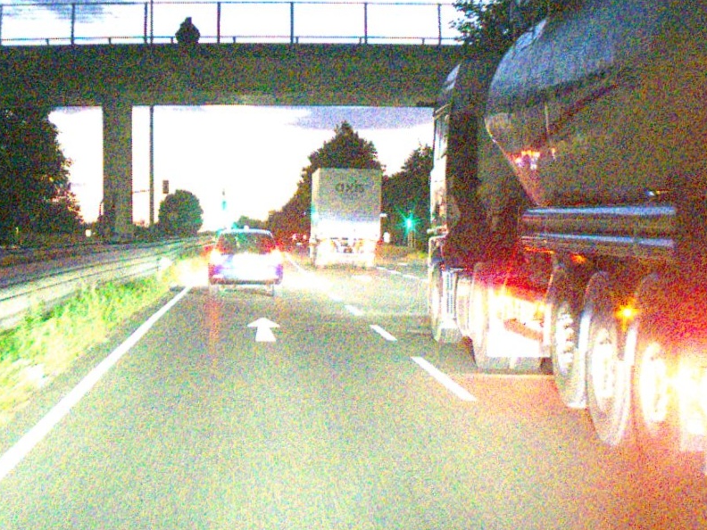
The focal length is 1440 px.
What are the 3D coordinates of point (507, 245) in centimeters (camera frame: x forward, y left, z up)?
(1819, -192, 23)

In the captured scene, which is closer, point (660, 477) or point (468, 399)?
point (660, 477)

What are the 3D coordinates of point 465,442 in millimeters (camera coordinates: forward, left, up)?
(10263, -786, -1192)

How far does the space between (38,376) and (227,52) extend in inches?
892

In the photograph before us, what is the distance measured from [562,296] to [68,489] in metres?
5.25

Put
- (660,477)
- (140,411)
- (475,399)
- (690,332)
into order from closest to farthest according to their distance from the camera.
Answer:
(690,332) < (660,477) < (140,411) < (475,399)

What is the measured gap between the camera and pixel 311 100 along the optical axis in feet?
129

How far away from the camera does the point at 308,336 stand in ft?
64.2

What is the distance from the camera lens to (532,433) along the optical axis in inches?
426

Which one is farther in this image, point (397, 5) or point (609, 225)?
point (397, 5)

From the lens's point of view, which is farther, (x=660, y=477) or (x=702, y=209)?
(x=702, y=209)

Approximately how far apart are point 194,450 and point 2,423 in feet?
5.70

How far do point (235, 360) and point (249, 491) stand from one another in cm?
787

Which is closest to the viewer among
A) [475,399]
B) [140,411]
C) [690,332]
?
[690,332]

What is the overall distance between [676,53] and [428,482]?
2.92 metres

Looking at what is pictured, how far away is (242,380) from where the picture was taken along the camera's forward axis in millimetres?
13979

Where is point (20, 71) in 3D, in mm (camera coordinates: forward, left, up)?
(35850, 8387, 4646)

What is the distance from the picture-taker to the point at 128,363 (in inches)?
602

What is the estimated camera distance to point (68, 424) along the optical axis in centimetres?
1069

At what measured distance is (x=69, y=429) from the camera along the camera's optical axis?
34.4ft

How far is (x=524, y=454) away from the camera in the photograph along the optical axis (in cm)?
978

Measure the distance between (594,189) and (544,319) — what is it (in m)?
1.56

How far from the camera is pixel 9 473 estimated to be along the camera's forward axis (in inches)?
339
